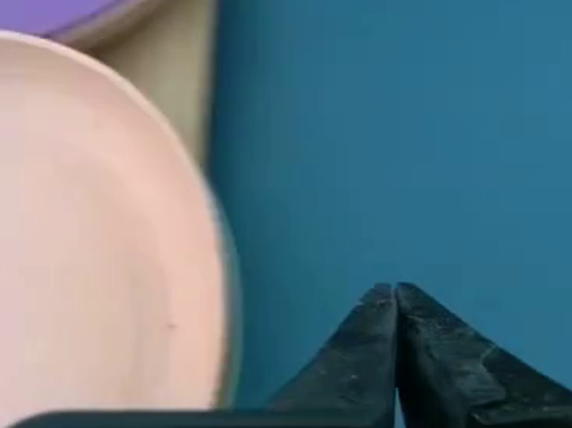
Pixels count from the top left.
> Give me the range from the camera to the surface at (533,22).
About 256 mm.
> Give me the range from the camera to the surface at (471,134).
About 237 mm.
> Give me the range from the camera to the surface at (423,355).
About 76 mm.
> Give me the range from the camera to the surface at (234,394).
About 211 mm.
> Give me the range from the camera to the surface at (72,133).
About 176 mm.
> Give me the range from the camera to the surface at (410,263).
About 219 mm.
